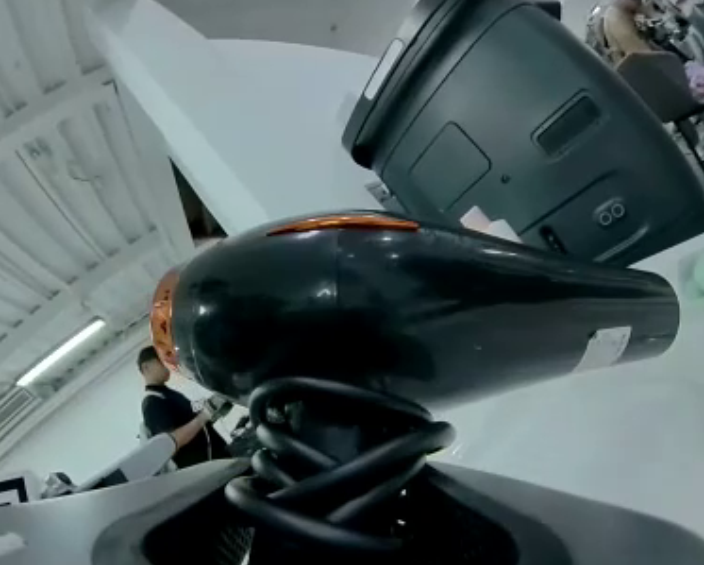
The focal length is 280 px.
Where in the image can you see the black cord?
(331,469)

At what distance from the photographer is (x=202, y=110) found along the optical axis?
603mm

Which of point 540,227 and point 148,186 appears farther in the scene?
point 148,186

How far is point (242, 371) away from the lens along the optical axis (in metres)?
0.093

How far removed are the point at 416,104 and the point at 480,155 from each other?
0.557 ft

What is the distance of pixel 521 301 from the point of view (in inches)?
3.67

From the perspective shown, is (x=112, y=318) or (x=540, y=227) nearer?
(x=540, y=227)

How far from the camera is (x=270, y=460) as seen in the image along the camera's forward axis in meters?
0.082

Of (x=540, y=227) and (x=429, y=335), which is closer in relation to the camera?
(x=429, y=335)

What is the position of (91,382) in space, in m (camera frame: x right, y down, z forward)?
(-3.437, 1.242, 2.737)

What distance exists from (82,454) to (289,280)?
4538mm

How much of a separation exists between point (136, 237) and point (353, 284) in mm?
3179

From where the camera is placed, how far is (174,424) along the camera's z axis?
131.7 centimetres

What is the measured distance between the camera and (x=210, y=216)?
9.183 ft

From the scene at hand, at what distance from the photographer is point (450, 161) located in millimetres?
559

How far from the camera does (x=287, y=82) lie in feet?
5.207

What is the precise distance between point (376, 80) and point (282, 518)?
2.132 ft

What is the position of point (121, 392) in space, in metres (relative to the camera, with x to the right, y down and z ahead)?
(-2.950, 1.346, 2.811)
